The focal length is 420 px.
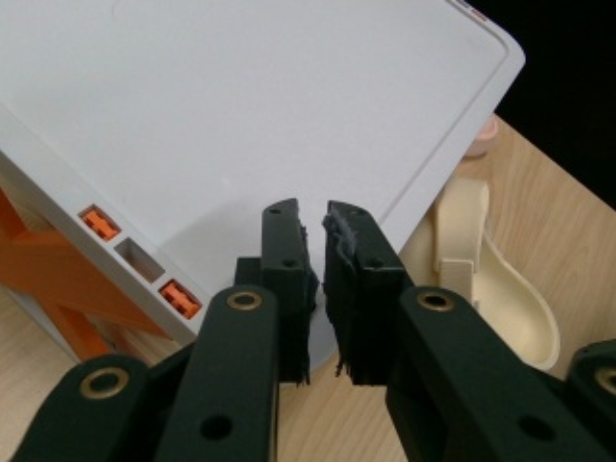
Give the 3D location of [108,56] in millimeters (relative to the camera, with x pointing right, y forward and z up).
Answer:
(-62, 125, 55)

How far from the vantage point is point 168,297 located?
0.095m

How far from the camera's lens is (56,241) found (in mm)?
109

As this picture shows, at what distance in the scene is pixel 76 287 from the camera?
4.82 inches

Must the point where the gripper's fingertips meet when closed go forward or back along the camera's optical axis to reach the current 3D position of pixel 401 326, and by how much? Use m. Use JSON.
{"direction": "back", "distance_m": 0.039}

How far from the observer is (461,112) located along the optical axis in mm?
184

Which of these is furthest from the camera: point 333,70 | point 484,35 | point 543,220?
point 543,220

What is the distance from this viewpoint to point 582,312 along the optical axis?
0.410m

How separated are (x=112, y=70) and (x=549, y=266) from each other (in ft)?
1.422

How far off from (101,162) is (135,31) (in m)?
0.057

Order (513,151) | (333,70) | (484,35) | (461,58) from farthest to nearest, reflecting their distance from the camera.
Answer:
(513,151)
(484,35)
(461,58)
(333,70)

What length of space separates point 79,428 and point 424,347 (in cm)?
4.8

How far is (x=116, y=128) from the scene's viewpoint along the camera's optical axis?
11.3 centimetres

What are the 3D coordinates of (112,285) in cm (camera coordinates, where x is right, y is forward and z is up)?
(-4.9, 10.0, -1.4)

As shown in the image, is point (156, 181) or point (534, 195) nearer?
point (156, 181)

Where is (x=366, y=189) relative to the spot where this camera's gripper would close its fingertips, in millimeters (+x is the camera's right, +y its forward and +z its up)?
(19, 27, 16)

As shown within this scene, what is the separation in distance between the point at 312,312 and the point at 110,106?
0.271 ft

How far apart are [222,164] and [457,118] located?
0.359 ft

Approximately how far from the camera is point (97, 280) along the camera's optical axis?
0.104 m

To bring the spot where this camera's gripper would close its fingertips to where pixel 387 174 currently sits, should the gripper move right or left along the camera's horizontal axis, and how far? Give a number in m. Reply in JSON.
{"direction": "right", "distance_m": 0.027}

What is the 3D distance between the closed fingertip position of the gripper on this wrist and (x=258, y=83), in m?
0.066

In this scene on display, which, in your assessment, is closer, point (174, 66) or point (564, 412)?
point (564, 412)

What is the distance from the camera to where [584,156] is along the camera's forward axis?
0.670 m

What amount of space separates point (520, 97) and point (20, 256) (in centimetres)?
74.0

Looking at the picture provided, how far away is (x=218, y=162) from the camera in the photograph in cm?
12.1

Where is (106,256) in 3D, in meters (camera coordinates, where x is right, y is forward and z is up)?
(-0.047, 0.093, -0.006)

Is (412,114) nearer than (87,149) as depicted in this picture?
No
